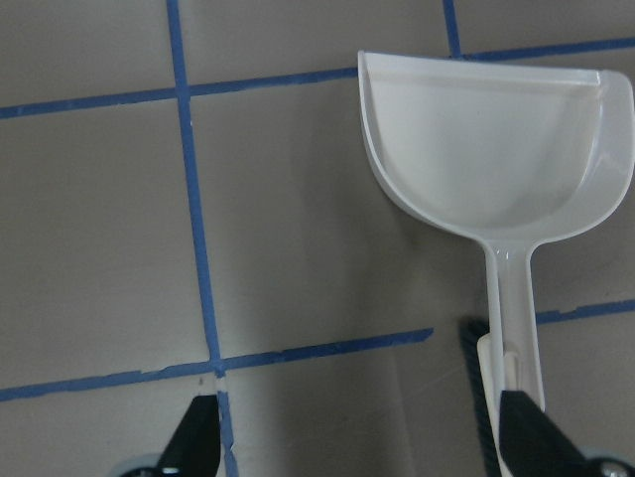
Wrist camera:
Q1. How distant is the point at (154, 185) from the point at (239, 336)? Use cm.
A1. 15.2 cm

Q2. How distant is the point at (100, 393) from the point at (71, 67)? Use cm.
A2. 28.8 cm

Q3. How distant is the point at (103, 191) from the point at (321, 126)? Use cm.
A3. 20.0 cm

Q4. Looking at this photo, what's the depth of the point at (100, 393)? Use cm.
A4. 40.0 cm

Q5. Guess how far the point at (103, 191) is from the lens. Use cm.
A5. 40.3 cm

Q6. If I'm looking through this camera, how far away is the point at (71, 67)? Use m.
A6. 0.407 m

